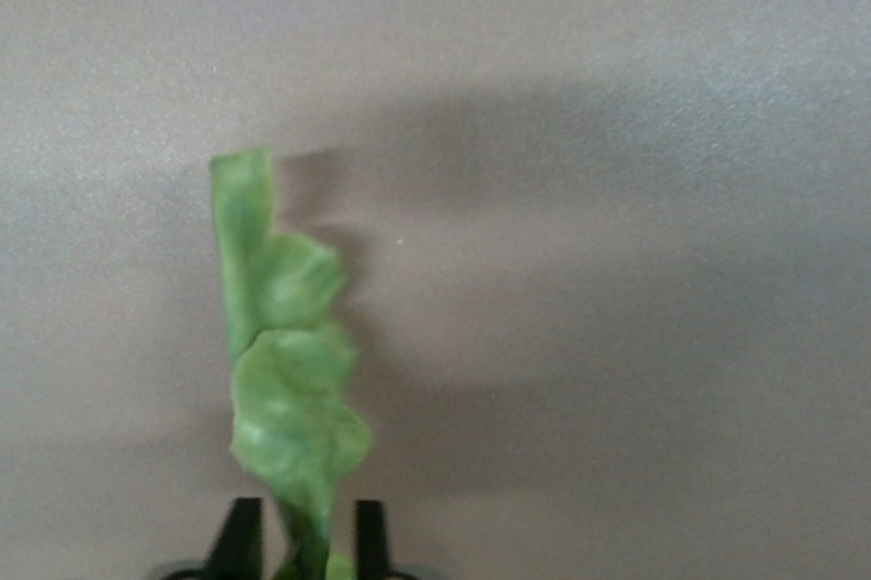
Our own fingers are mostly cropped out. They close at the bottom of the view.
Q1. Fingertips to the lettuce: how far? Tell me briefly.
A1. Distance from the fingertips to the lettuce: 4.2 centimeters.

